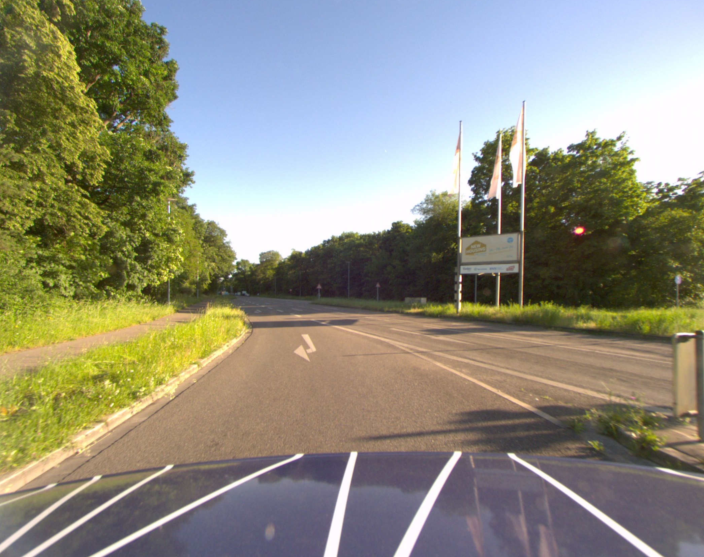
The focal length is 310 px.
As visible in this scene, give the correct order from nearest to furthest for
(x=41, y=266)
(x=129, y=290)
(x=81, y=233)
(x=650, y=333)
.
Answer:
(x=650, y=333), (x=41, y=266), (x=81, y=233), (x=129, y=290)

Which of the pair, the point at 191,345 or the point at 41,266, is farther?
the point at 41,266

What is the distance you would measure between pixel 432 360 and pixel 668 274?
30.4m

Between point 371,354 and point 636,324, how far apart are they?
9.14 metres

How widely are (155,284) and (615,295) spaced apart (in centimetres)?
3736

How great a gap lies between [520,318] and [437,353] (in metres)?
7.23

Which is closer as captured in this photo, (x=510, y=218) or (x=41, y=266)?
(x=41, y=266)

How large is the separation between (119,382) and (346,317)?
52.9ft

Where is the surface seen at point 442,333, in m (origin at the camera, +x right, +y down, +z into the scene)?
(3.66, 2.21, 12.11)

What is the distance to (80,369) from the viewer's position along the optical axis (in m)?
5.64

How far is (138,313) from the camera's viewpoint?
15.6m

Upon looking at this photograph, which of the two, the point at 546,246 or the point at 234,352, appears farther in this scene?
the point at 546,246

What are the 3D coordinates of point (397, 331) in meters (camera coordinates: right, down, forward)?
(1.95, 2.27, 12.95)

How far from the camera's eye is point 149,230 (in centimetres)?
1849

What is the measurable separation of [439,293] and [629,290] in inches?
796

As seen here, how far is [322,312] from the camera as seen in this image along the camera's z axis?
24722 millimetres

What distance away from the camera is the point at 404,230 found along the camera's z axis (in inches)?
2578

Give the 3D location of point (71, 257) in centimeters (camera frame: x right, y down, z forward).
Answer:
(-1408, -101, 1564)

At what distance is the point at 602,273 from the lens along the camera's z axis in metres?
29.1

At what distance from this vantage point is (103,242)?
53.0 feet

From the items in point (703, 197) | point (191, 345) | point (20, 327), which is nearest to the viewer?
point (191, 345)

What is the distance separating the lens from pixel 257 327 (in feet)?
51.6

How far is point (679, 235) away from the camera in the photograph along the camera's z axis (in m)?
25.8
